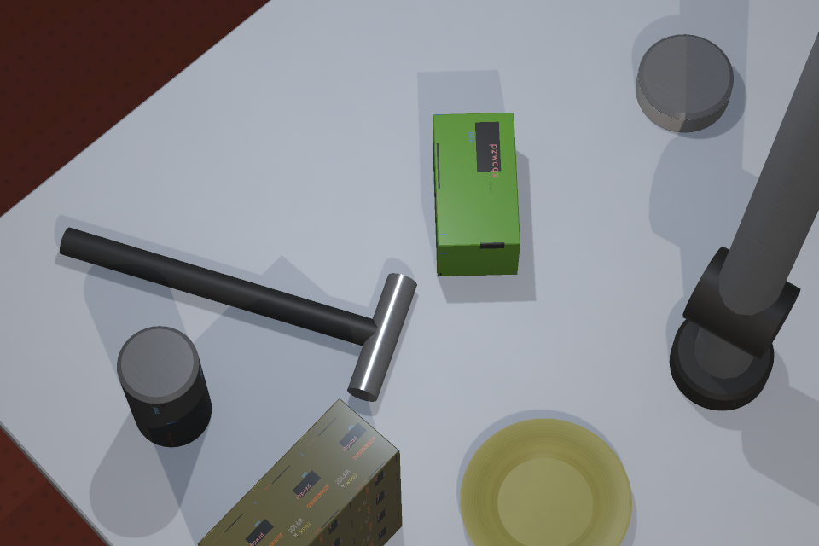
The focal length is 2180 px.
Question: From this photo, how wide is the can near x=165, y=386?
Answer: around 0.06 metres

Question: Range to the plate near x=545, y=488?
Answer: around 1.82 metres

